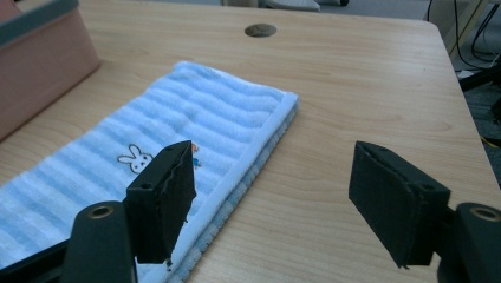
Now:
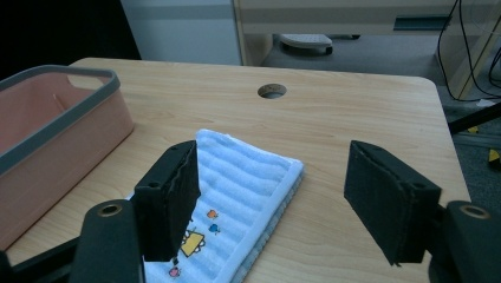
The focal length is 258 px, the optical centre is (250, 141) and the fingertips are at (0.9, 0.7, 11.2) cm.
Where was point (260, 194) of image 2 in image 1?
[248, 126]
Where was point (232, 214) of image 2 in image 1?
[215, 147]
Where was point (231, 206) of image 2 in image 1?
[213, 140]
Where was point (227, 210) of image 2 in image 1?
[209, 144]
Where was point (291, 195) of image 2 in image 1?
[283, 128]
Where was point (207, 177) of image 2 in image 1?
[186, 110]
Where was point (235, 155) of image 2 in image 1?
[219, 87]
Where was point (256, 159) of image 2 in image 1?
[244, 92]
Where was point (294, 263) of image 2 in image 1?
[288, 199]
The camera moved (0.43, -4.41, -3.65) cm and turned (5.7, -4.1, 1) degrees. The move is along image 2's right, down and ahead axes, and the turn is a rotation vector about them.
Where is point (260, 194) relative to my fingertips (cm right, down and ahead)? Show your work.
In image 1: (248, 126)
Lens distortion: small
Corrected for the turn = (248, 126) rotated by (-5.7, 4.1, -1) degrees = (266, 152)
Parallax in y = 152 − 194 = -42 px
Pixels from centre = 152 − 141 = 11 px
Depth = (focal length × move down − pixels from centre × move ahead) ÷ parallax = (258 × (-4.41) − 11 × (-3.65)) ÷ (-42) = (-1137.78 − (-40.15)) ÷ (-42) = -1097.63 ÷ (-42) = 26.1 cm
Right of the camera = (x − centre x) × depth ÷ focal length = (260 − 250) × 26.1 ÷ 258 = 1.0 cm
Down from the camera = (y − centre y) × depth ÷ focal length = (194 − 141) × 26.1 ÷ 258 = 5.4 cm
Offset = (right, down, depth) − fingertips = (1.0, 5.4, 26.1) − (0.9, 0.7, 11.2) = (0.1, 4.7, 14.9) cm
If I closed now, would that point be between the fingertips? no
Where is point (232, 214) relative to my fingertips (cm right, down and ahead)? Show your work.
In image 1: (215, 147)
Lens distortion: small
Corrected for the turn = (215, 147) rotated by (-5.7, 4.1, -1) degrees = (234, 173)
Parallax in y = 173 − 214 = -41 px
Pixels from centre = 173 − 141 = 32 px
Depth = (focal length × move down − pixels from centre × move ahead) ÷ parallax = (258 × (-4.41) − 32 × (-3.65)) ÷ (-41) = (-1137.78 − (-116.8)) ÷ (-41) = -1020.98 ÷ (-41) = 24.9 cm
Right of the camera = (x − centre x) × depth ÷ focal length = (232 − 250) × 24.9 ÷ 258 = -1.7 cm
Down from the camera = (y − centre y) × depth ÷ focal length = (214 − 141) × 24.9 ÷ 258 = 7.0 cm
Offset = (right, down, depth) − fingertips = (-1.7, 7.0, 24.9) − (0.9, 0.7, 11.2) = (-2.6, 6.3, 13.7) cm
If I closed now, would that point be between the fingertips? no
